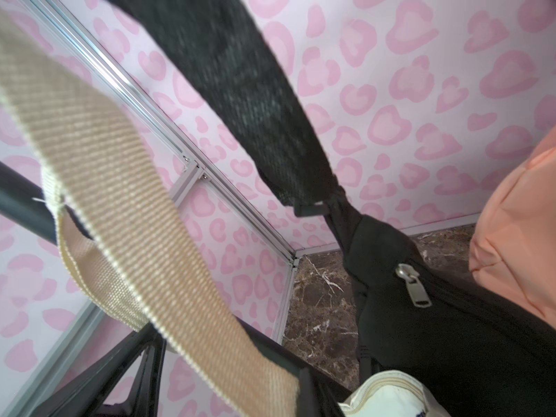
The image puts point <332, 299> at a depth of 57cm.
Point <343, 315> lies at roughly 53cm from the camera.
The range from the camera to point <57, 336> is 38cm.
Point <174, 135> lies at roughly 51cm from the camera.
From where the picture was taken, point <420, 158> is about 42cm away.
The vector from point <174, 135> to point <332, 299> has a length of 51cm.
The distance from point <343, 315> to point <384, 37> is 50cm.
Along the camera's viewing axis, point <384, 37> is 36cm out.
